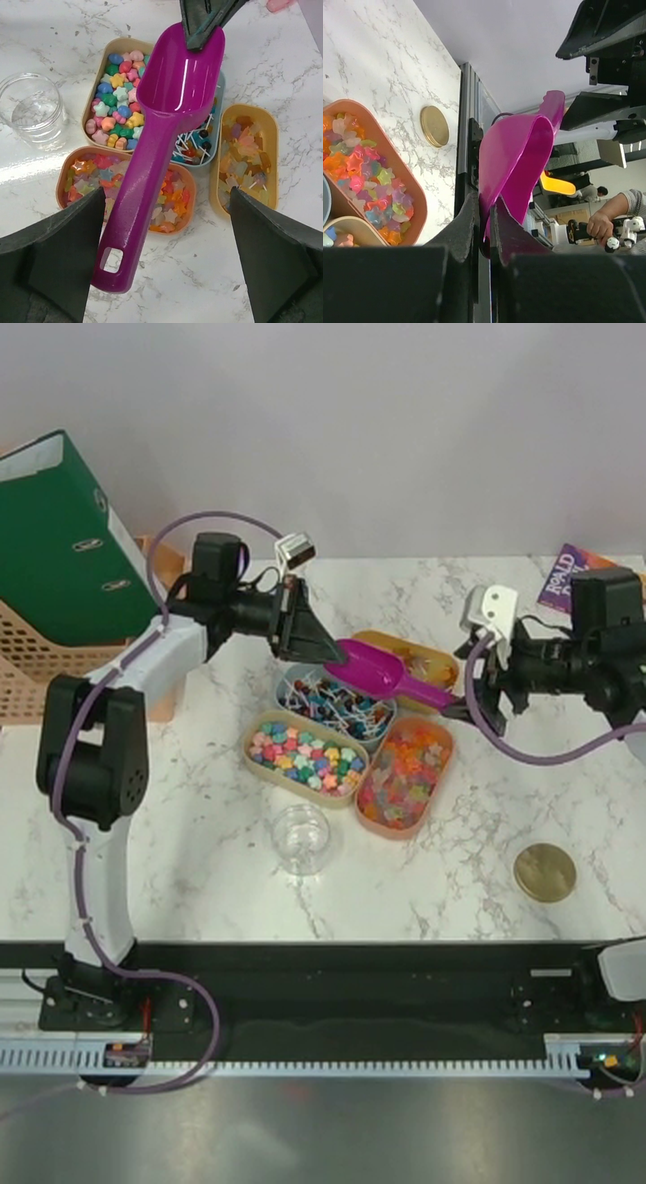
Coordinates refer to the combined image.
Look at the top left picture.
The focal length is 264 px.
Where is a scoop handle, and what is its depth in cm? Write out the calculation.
Pixel: (130, 202)
Opposite edges: (106, 291), (162, 113)
Size in the image = √((162 - 106)² + (291 - 113)²) = 187 px
Actual size ≈ 10.8 cm
Depth = focal length · actual size / size in the image = 264 · 10.8 / 187 = 15.2 cm
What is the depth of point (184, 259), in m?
0.397
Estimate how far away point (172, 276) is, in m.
0.387
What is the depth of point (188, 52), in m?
0.235
